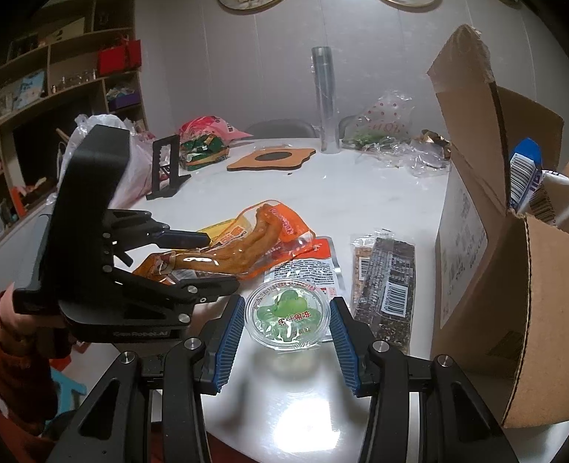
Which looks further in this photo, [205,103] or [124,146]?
[205,103]

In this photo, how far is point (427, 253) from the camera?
0.677 feet

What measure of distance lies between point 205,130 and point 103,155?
0.774 metres

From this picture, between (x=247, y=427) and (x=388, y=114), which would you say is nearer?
(x=247, y=427)

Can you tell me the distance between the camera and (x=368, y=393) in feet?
0.192

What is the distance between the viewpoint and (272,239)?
20.8cm

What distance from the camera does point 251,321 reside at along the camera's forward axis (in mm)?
111

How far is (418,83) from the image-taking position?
79.3 cm

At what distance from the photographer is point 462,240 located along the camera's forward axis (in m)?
0.109

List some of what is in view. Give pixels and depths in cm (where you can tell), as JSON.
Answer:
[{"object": "box", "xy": [506, 251]}, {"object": "jelly cup", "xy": [287, 314], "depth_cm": 11.1}]

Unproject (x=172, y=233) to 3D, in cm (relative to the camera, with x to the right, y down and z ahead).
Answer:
(-10.3, 0.1, 19.1)

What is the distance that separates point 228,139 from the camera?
774 millimetres

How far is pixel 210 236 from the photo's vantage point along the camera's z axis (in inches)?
9.61

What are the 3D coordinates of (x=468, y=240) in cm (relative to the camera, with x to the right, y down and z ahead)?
(10.6, 0.3, 10.0)

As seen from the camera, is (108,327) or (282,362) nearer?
(108,327)

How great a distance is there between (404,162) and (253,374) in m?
0.502

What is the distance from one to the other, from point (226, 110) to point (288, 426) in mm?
1568

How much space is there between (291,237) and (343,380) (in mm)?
136
